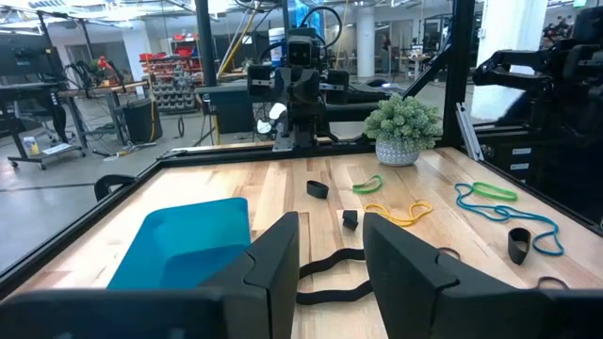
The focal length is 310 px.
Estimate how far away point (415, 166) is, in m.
0.481
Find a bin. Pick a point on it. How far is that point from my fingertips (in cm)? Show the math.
Where the fingertips would meet: at (332, 226), depth ≈ 11.0 cm
Bin: at (184, 250), depth ≈ 34.5 cm
Forward = object depth - fingertip depth = 34.5 - 11.0 = 23.5 cm
Right of the fingertips ≈ -14.6 cm
Down from the fingertips ≈ 6.9 cm
Distance = √(forward² + right² + down²) = √(23.5² + (-14.6)² + 6.9²) = 28.5 cm
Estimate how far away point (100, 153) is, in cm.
298.0
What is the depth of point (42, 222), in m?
1.944
